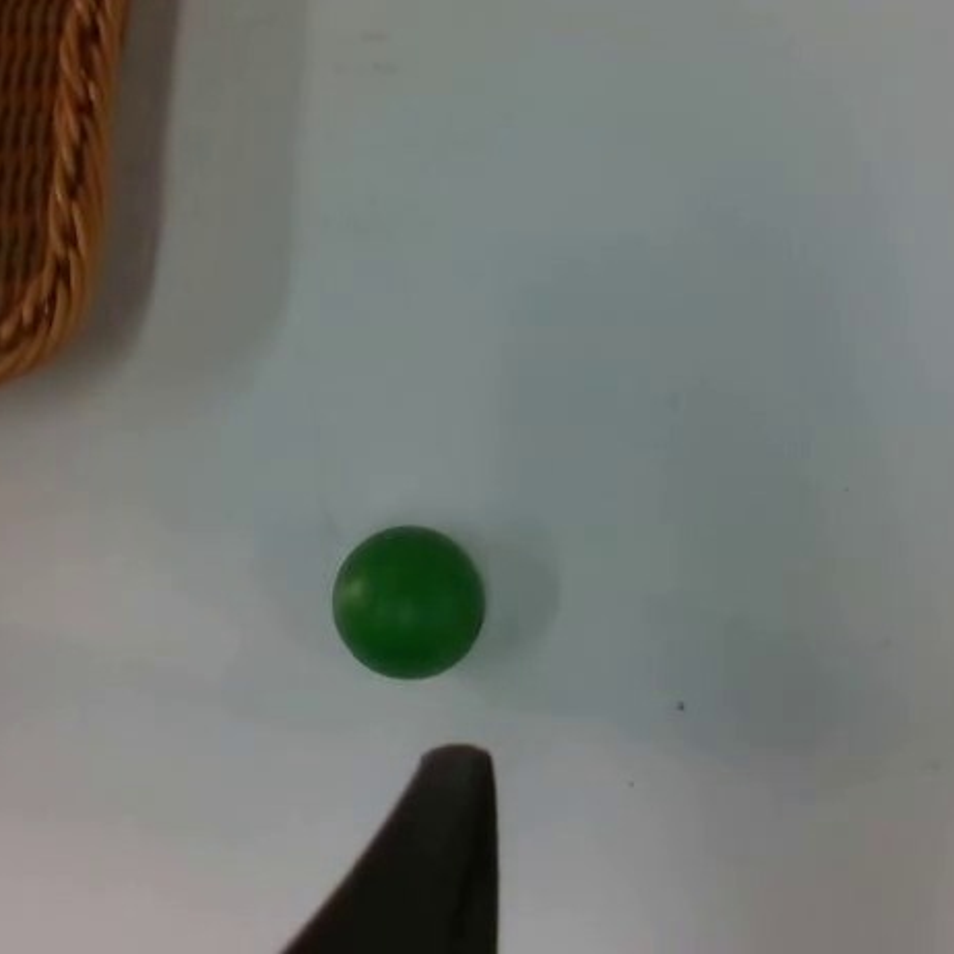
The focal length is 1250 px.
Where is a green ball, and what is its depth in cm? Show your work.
Position in the image: (407, 593)
Edge pixels: (333, 602), (484, 602)
Apparent size = 484 − 333 = 151 px
Actual size ≈ 4.2 cm
Distance from the camera = focal length × actual size ÷ apparent size = 1250 × 4.2 ÷ 151 = 34.8 cm
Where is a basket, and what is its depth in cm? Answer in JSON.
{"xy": [3, 50], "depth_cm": 44.4}
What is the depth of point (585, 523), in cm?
38.8
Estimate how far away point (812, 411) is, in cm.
39.5
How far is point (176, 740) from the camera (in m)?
0.375
